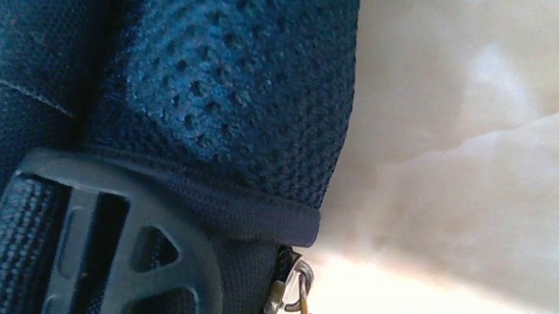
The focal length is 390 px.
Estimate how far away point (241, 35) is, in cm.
7.0
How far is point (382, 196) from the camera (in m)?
0.128
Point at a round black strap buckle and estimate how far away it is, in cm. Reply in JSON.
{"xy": [92, 180], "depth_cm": 6.3}
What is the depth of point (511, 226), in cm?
11.1
